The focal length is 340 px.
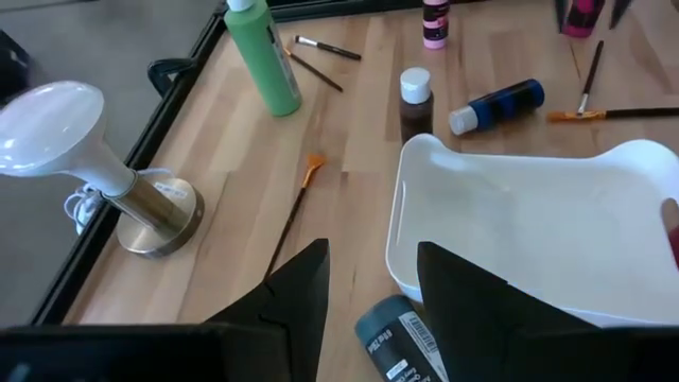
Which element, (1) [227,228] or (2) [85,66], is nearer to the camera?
(1) [227,228]

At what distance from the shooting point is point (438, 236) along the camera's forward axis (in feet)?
1.065

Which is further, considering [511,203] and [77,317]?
[77,317]

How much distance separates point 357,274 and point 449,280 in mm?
249

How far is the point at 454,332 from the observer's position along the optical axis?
3.12 inches

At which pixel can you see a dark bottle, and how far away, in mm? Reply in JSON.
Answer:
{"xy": [398, 339], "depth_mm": 241}

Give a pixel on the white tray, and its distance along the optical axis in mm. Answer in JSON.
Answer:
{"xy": [509, 212], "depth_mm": 319}

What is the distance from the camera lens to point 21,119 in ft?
0.868

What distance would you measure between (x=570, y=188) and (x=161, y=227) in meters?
0.409

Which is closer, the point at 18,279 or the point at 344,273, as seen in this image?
the point at 344,273

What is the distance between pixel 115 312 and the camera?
351mm

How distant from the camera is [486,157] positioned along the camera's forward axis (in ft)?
0.989

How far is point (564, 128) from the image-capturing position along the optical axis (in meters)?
0.366

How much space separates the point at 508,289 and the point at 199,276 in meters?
0.343

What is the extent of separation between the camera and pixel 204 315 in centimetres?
33.1

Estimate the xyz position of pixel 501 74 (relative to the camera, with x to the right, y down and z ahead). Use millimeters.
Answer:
(199, -149, 427)

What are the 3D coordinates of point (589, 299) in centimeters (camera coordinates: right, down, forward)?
(19.7, 8.4, 27.1)

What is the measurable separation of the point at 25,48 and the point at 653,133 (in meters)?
3.729

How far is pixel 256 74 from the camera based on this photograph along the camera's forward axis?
41.6 cm
